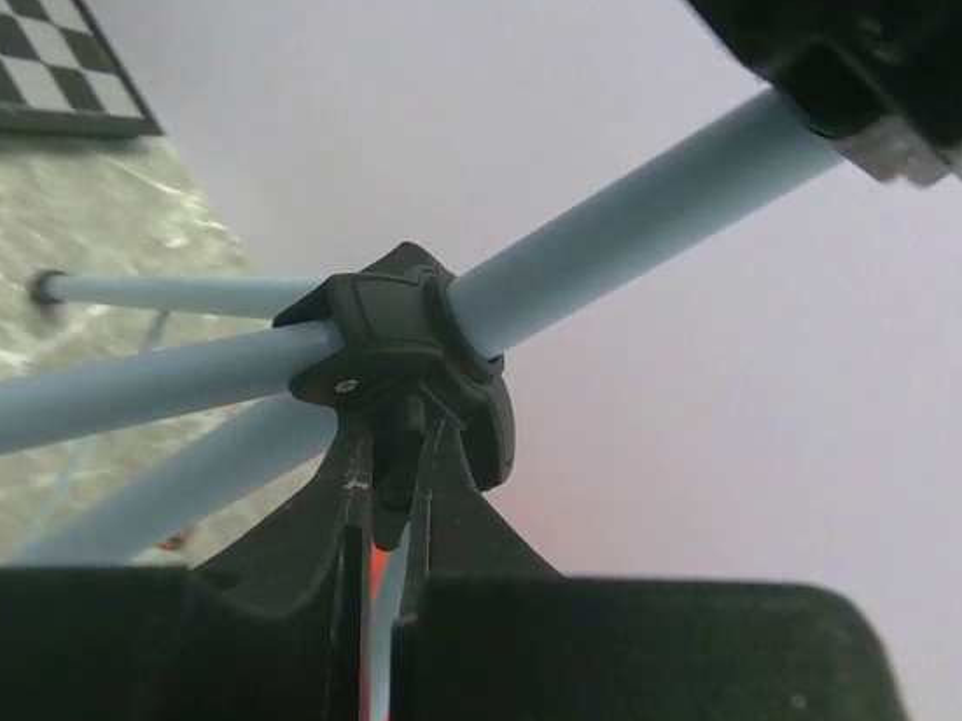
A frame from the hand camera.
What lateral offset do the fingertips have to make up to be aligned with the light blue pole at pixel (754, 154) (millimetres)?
63 right
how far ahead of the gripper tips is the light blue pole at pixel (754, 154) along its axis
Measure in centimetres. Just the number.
3.1
